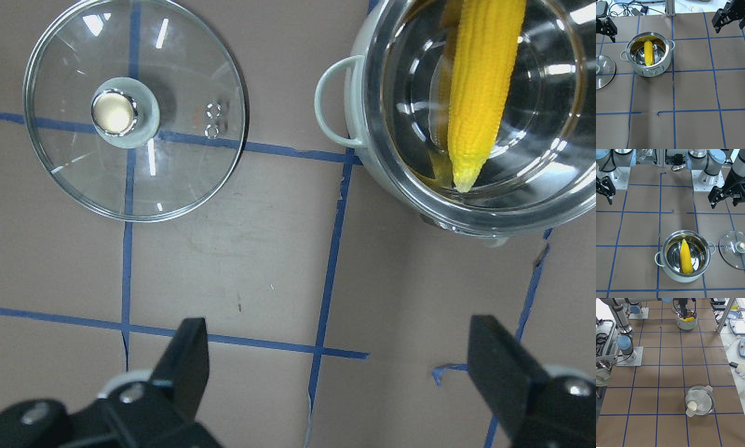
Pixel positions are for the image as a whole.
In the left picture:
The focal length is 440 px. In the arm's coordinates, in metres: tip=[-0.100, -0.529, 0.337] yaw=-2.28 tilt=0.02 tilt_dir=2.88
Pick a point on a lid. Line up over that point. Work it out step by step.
Lid: at (177, 159)
Spot straight below the gripper: (320, 190)
Error right in the picture ≈ -0.158 m
Error up in the picture ≈ 0.038 m
Picture right, in the arm's axes = (cos(yaw), sin(yaw)) = (cos(-2.28), sin(-2.28)) = (-0.651, -0.759)
Picture up, in the arm's axes = (-sin(yaw), cos(yaw)) = (0.759, -0.651)
Move = error right · picture right + error up · picture up = -0.158 · (-0.651, -0.759) + 0.038 · (0.759, -0.651) = (0.132, 0.095) m
New position = tip + move = (-0.100, -0.529) + (0.132, 0.095) = (0.032, -0.434) m
Length of the move = √(0.132² + 0.095²) = 0.163 m
Lined up already (within 0.02 m)? 0.163 ≥ 0.02, so no
